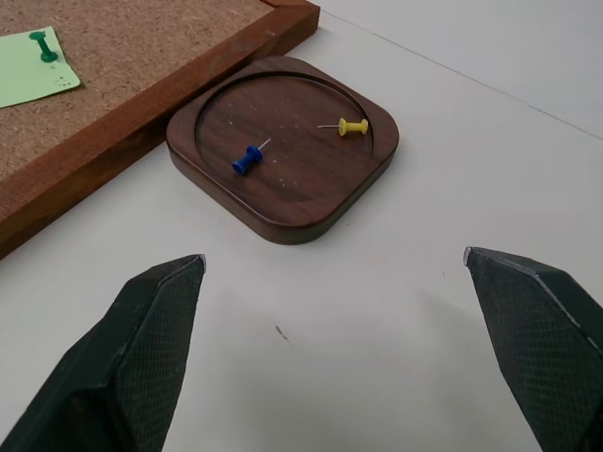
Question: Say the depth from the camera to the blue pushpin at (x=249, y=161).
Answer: 6.5 in.

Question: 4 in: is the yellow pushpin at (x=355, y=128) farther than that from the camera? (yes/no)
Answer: Yes.

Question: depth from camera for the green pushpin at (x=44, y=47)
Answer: 7.4 in.

